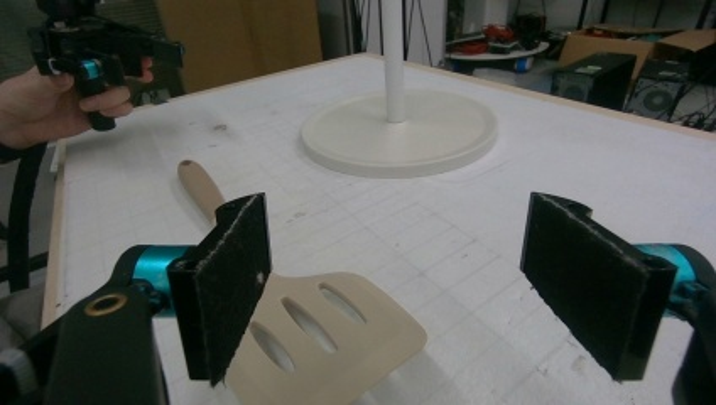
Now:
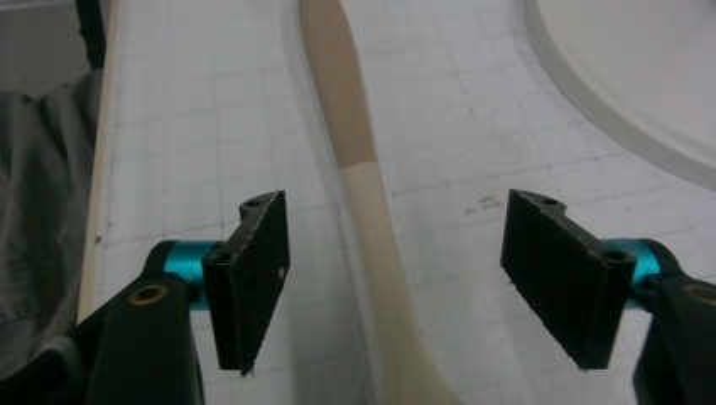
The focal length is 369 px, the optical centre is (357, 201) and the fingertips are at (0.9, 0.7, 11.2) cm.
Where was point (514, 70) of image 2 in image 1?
[303, 168]
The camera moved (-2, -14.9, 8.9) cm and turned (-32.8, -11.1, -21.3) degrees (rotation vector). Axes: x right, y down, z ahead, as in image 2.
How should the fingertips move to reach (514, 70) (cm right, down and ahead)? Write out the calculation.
Same point in image 1: (303, 168)
Lens distortion: small
Corrected for the turn = (303, 168) rotated by (32.8, 11.1, 21.3) degrees = (438, -89)
Shift in y = -89 - 70 = -159 px
Pixels from centre = -89 - 201 = -290 px
Depth = (focal length * move down - pixels from centre * move ahead) / shift = (369 * (-14.9) - (-290) * 8.9) / (-159) = (-5498.1 - (-2581)) / (-159) = -2917.1 / (-159) = 18.3 cm
Right of the camera = (x - centre x) * depth / focal length = (514 - 357) * 18.3 / 369 = 7.8 cm
Down from the camera = (y - centre y) * depth / focal length = (70 - 201) * 18.3 / 369 = -6.5 cm
Offset = (right, down, depth) - fingertips = (7.8, -6.5, 18.3) - (0.9, 0.7, 11.2) = (6.9, -7.2, 7.1) cm
If I closed now, would that point be between the fingertips? no
